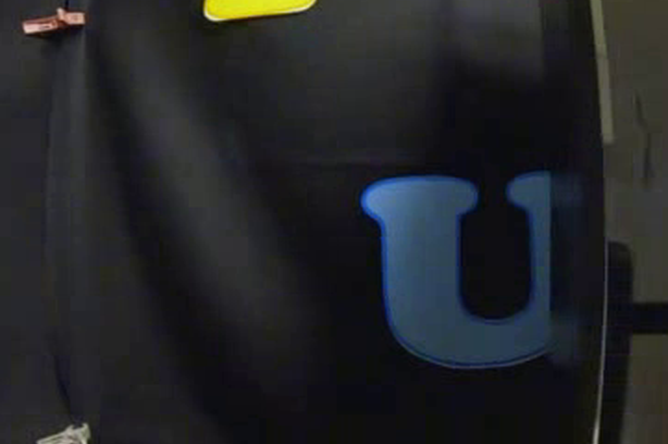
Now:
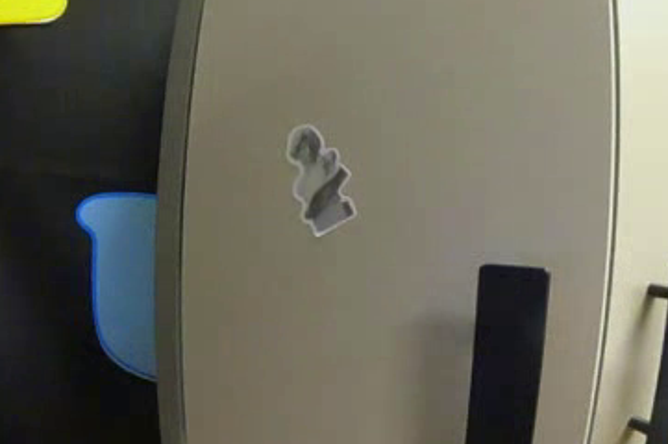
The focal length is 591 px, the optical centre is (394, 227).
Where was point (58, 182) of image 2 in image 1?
[336, 172]
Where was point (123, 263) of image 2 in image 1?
[414, 249]
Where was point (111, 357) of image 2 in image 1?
[408, 349]
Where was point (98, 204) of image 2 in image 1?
[385, 190]
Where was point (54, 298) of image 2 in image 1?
[344, 292]
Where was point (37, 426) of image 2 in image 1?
[323, 423]
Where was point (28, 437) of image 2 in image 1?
[311, 435]
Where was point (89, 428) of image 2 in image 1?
[379, 422]
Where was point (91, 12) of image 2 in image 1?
out of view
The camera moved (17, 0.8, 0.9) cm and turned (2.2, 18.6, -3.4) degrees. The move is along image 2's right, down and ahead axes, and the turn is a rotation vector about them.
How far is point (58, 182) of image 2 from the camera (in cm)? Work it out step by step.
In image 1: (336, 172)
Lens distortion: too large to triangulate
Depth by eye: about 83.7 cm
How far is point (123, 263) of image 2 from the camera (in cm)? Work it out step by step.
In image 1: (414, 249)
Lens distortion: too large to triangulate
Depth by eye: about 87.5 cm
